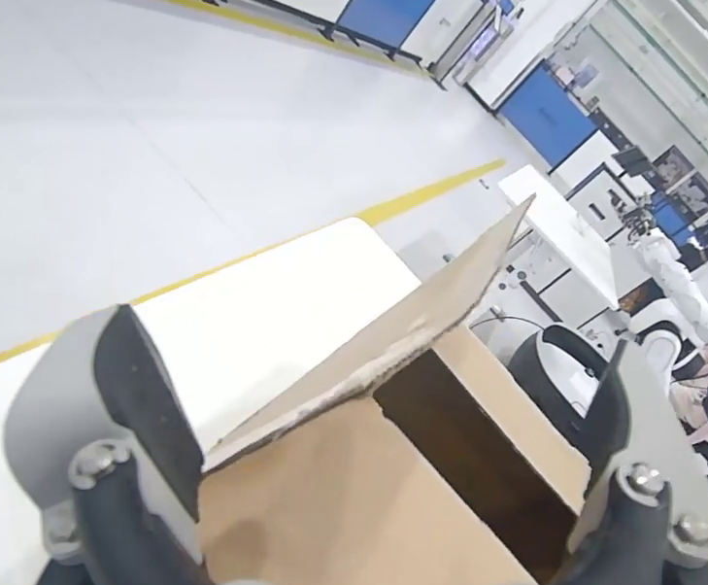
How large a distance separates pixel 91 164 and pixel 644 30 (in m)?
6.084

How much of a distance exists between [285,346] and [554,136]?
20.130ft

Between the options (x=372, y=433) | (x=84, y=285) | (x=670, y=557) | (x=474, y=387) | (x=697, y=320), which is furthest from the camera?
(x=697, y=320)

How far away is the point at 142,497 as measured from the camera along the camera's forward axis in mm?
73

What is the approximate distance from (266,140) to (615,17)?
5.185 m

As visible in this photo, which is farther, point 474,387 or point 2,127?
point 2,127

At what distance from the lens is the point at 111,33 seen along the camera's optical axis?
193.3cm

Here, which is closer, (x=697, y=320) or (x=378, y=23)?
(x=697, y=320)

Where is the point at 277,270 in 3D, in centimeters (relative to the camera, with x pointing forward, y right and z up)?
(55.3, -8.9, 2.5)

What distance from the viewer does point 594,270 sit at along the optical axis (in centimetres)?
163.1

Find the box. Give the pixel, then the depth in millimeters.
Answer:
(348, 507), 202 millimeters

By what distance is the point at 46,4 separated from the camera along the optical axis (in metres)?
1.785

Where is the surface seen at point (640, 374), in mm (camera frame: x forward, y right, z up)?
(102, 66, -19)

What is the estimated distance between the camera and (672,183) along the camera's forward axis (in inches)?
206.48

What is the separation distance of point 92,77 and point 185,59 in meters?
0.597

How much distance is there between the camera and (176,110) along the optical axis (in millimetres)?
1868

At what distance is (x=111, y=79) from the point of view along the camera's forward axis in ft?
5.701

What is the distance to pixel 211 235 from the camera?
152.0 cm
